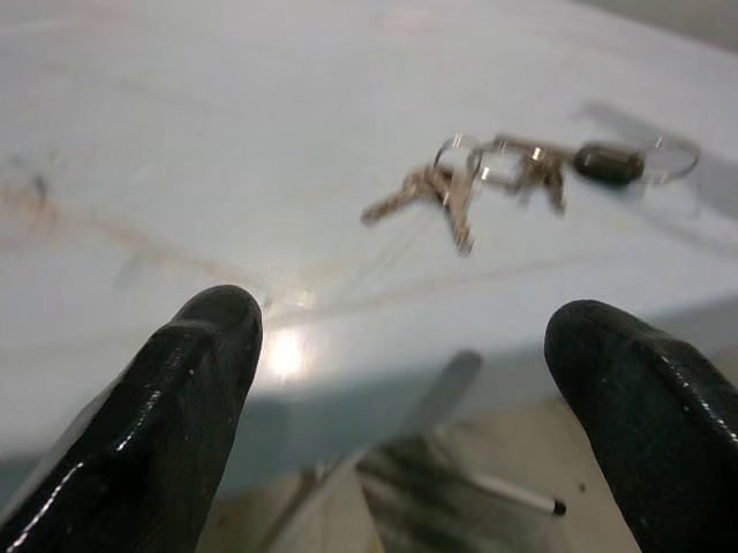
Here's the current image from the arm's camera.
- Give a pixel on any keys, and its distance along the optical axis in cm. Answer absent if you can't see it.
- 460,196, 19.9 centimetres
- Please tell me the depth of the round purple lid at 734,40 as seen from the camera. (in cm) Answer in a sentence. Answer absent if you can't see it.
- absent
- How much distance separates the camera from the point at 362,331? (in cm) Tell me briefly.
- About 13.8 centimetres from the camera.
